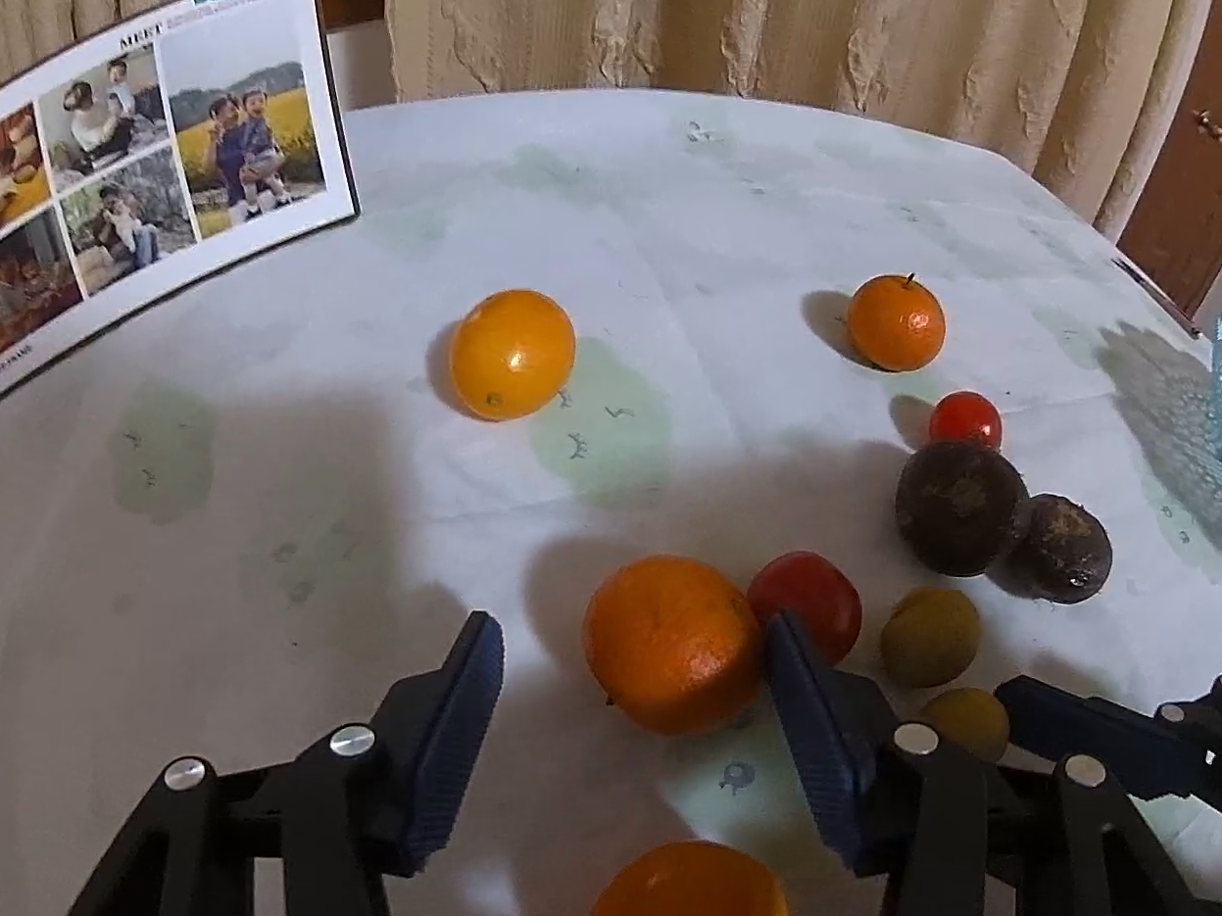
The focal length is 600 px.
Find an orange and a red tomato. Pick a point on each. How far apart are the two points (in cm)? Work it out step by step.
Orange: pixel (512, 350), depth ≈ 16.3 cm
Red tomato: pixel (806, 584), depth ≈ 13.0 cm
Difference in the image plane ≈ 9.3 cm
Depth difference = 16.3 - 13.0 = 3.3 cm
Straight-line distance = √(difference in the image plane² + depth difference²) = √(9.3² + 3.3²) = 9.9 cm
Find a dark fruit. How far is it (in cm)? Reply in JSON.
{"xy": [963, 500], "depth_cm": 15.0}
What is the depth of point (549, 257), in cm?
24.3
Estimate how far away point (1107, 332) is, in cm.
27.5
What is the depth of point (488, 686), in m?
0.106
